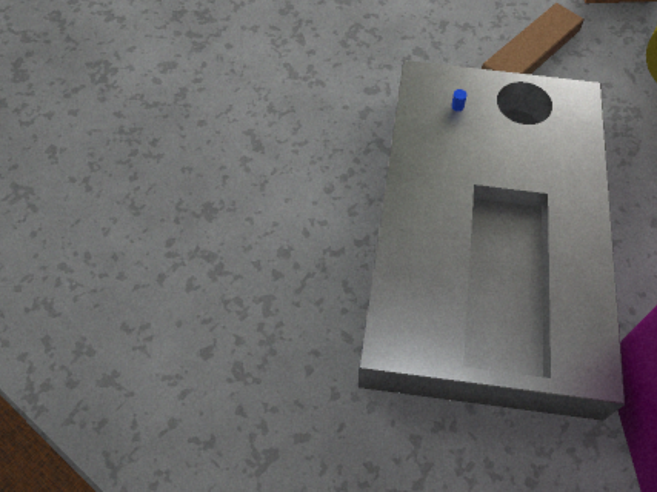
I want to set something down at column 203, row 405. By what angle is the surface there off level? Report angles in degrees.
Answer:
0
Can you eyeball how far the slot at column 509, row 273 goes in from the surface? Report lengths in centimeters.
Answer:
1.3
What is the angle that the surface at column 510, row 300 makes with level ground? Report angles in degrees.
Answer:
0
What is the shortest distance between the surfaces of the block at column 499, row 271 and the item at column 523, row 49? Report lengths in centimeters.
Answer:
0.8
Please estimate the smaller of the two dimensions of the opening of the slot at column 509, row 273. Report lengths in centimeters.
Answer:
3.8
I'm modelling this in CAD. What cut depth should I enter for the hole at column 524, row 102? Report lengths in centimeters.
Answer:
2.5
